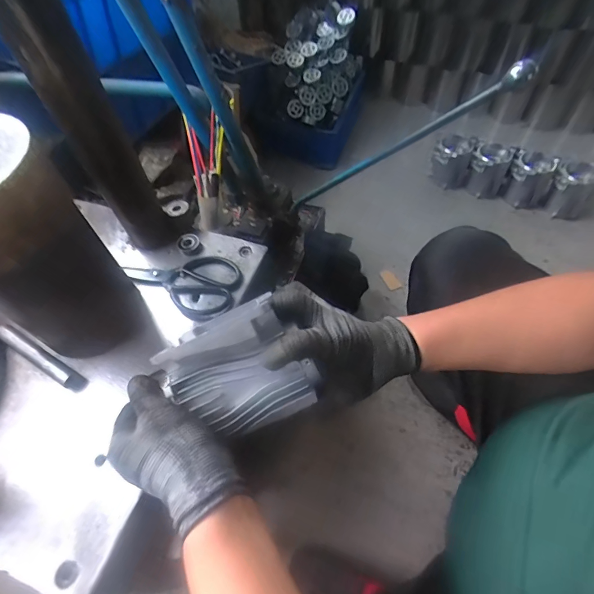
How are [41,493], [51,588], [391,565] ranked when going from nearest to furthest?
[51,588]
[41,493]
[391,565]

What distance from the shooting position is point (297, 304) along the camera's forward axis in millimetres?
356

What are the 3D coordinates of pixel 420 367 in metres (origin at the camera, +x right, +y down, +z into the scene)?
(0.128, 0.072, 0.390)

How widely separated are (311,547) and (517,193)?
1.05m

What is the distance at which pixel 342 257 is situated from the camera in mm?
753

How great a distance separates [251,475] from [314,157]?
3.219ft

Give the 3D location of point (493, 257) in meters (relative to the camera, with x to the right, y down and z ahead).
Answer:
(0.257, -0.051, 0.494)

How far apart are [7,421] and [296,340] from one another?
37.3cm

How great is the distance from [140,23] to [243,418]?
1.636ft

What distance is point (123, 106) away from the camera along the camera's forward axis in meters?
0.76

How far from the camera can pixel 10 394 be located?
1.506ft

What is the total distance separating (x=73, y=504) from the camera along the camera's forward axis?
1.275ft

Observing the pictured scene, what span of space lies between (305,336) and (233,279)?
0.23 metres

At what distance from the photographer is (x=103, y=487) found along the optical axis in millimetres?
394

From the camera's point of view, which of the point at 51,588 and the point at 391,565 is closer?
the point at 51,588

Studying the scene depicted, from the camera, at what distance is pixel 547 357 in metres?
0.39

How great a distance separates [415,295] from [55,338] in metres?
0.47

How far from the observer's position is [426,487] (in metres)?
0.74

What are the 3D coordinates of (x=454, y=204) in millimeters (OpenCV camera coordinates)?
(465, -273, 1111)

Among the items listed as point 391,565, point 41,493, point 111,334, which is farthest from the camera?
point 391,565

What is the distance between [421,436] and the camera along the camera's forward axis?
79.5 cm

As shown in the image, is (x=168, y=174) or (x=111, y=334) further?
(x=168, y=174)

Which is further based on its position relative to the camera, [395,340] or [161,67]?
[161,67]
